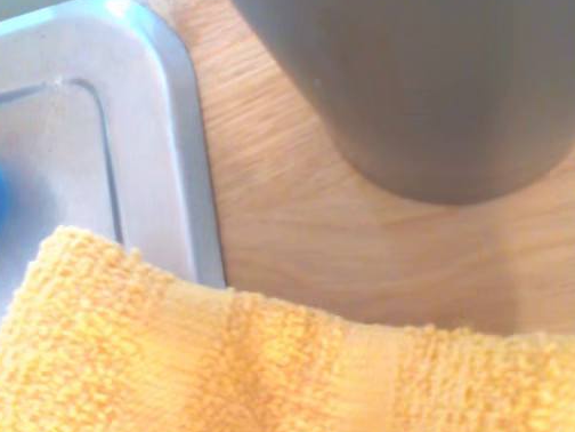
Prompt: Compute the depth of pixel <398, 102> in camera coordinates.
Response: 9.9 cm

Prompt: Is pixel <249, 287> nearer the camera than pixel <523, 158> is?
Response: nope

Prompt: Distance from camera to pixel <193, 21>: does it exceed 9 cm?
Response: yep

Prompt: Can you tell how far pixel <96, 154> is from the camera?
Response: 20.1 cm

Prompt: From the camera, how far is pixel <11, 245>?
Response: 20.2 cm

